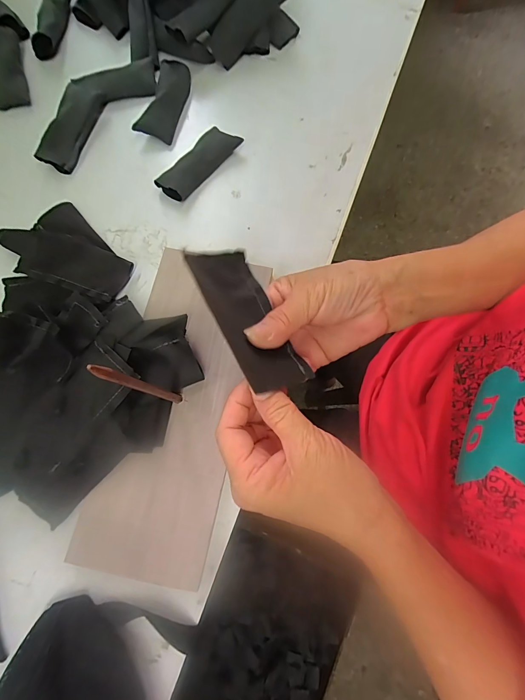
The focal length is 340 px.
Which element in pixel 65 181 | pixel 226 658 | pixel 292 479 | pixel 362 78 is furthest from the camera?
pixel 226 658

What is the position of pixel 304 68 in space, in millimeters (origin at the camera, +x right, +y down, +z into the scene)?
(55, -369, 441)

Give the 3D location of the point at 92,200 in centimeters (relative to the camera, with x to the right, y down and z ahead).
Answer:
(-20.0, -17.6, 39.7)

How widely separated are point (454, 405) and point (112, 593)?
33.7cm

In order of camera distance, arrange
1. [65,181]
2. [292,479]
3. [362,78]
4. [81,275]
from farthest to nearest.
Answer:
1. [362,78]
2. [65,181]
3. [81,275]
4. [292,479]

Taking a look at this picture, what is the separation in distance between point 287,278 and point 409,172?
131.9cm

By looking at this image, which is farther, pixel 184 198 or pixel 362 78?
pixel 362 78

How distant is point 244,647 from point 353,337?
0.708m

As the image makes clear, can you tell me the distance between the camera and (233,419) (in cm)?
20.0

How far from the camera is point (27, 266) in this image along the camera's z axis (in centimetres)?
36.2

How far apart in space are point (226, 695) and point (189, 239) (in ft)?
2.768

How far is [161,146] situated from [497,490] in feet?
1.542

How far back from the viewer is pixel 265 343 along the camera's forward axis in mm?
213

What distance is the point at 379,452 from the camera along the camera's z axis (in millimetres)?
304

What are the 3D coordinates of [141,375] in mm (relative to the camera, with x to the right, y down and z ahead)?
(-108, 23, 302)

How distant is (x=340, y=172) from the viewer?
406 mm

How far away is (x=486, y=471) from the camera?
20.6 centimetres

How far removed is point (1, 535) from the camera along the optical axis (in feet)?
1.027

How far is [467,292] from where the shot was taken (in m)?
0.249

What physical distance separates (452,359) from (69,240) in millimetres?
401

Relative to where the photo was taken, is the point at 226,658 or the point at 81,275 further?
the point at 226,658

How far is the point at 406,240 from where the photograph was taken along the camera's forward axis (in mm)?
1233
